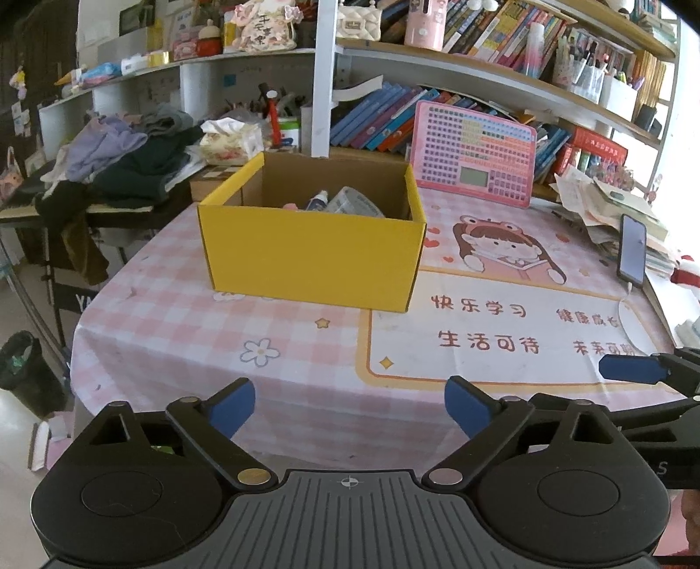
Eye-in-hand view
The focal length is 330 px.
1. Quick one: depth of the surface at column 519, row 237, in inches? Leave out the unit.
23
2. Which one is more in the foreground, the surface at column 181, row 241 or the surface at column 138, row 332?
surface at column 138, row 332
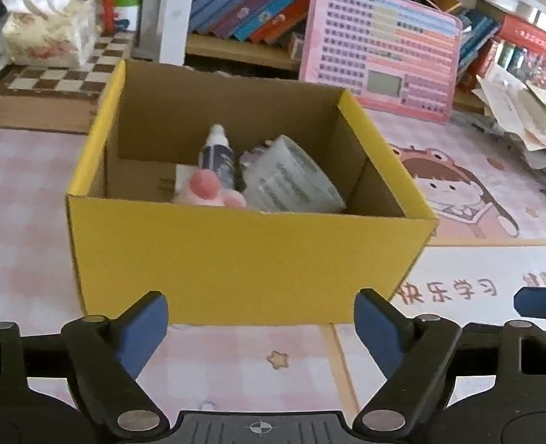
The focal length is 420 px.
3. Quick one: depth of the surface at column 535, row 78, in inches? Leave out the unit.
31
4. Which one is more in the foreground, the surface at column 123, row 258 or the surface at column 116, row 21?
surface at column 123, row 258
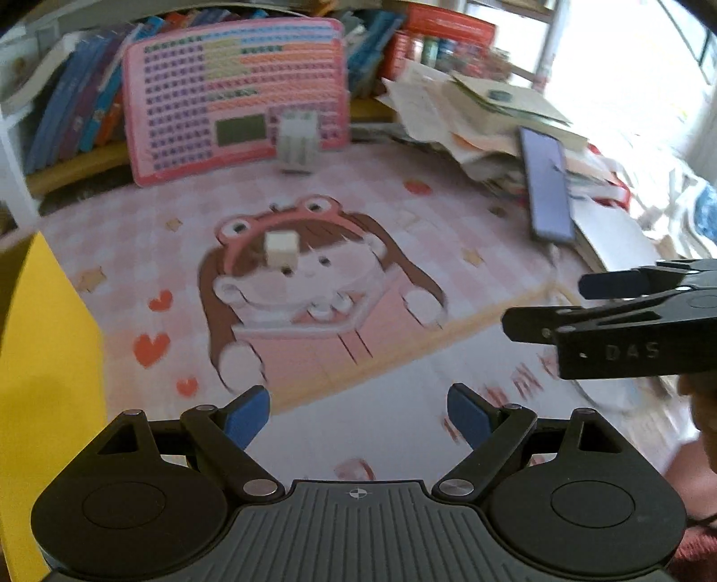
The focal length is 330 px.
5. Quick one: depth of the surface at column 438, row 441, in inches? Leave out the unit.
8
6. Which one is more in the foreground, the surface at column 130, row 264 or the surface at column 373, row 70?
surface at column 130, row 264
